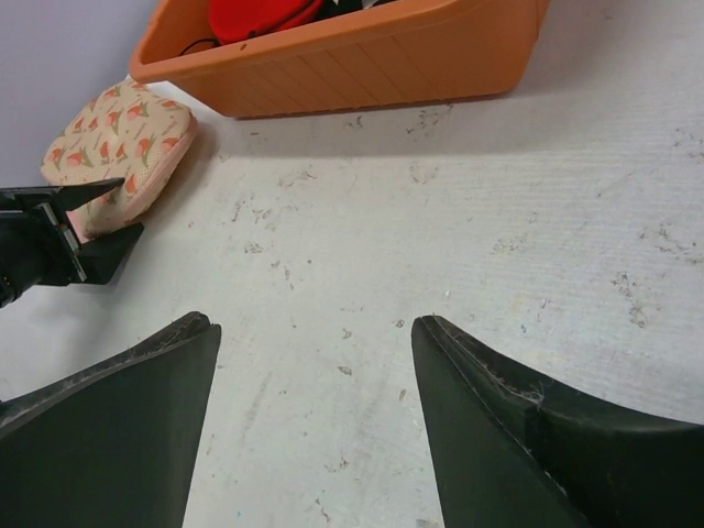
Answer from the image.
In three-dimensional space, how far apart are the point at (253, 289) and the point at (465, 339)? 27.5 centimetres
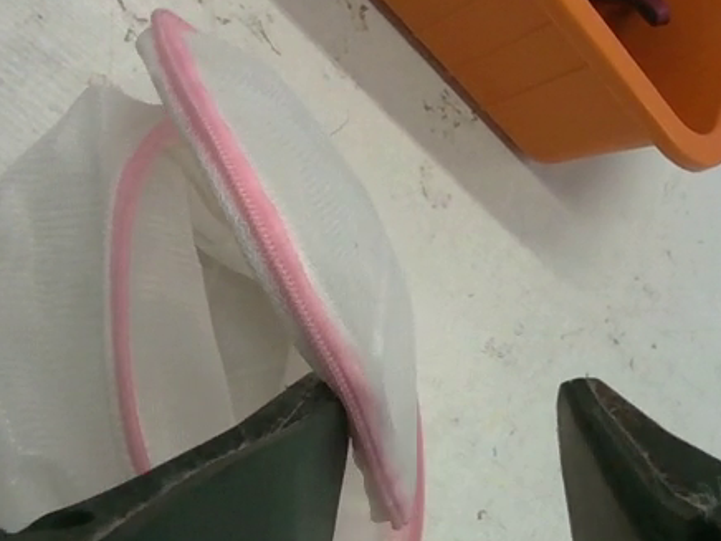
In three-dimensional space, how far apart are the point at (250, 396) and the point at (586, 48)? 19.2 centimetres
